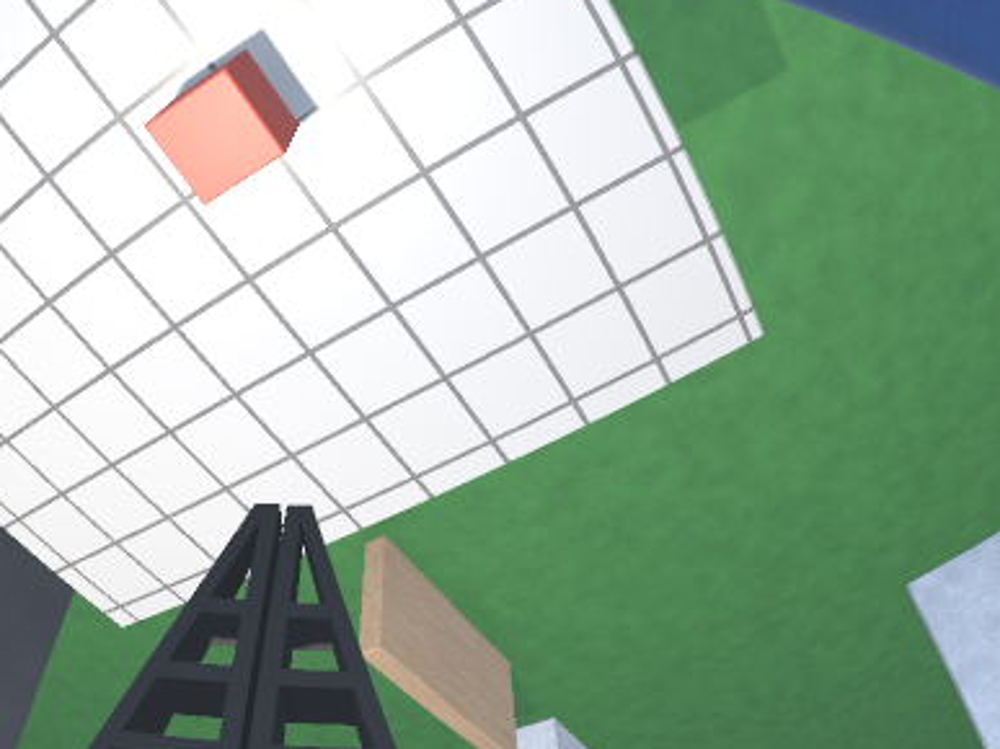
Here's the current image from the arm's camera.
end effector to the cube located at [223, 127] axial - 10 in
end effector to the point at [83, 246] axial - 12 in
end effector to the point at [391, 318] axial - 12 in
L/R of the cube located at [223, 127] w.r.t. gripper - left
